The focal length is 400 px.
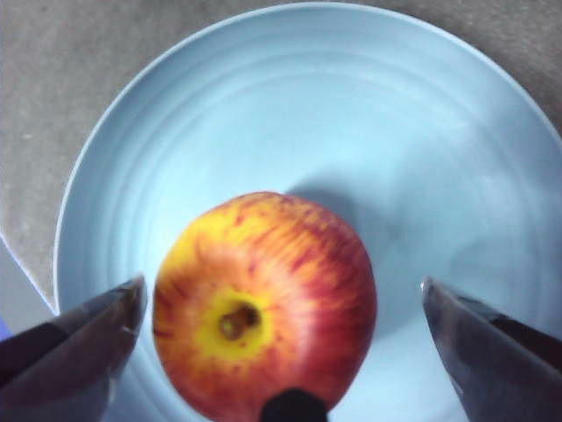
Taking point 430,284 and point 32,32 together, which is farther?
point 32,32

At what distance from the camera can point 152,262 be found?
0.179 metres

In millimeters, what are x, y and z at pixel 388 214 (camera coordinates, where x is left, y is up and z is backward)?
(-43, -1, -159)

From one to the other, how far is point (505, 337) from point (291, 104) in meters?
0.112

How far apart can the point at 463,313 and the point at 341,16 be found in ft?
0.353

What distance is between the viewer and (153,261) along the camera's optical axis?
7.05 inches

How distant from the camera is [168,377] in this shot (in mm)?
117

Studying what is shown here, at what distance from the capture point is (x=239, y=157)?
0.555 feet

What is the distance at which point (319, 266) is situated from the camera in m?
0.103

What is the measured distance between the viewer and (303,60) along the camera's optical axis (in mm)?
157

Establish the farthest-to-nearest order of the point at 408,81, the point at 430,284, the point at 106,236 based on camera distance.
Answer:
the point at 106,236
the point at 408,81
the point at 430,284

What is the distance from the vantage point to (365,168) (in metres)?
0.159

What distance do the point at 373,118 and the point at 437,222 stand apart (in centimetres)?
4.8

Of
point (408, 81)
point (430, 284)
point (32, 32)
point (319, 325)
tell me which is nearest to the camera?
point (319, 325)

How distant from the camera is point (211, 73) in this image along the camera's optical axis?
0.161 m

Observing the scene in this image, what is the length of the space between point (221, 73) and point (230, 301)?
9.7 centimetres

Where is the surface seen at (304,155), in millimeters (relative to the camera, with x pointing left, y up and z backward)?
(-10, 23, -164)

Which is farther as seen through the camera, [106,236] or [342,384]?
[106,236]

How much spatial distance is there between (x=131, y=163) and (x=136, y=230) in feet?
0.097

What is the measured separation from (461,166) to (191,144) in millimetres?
109

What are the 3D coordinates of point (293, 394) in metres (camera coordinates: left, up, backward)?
(-0.002, -0.034, -0.073)

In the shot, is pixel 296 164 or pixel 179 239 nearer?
pixel 179 239

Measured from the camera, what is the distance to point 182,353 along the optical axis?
11.1cm
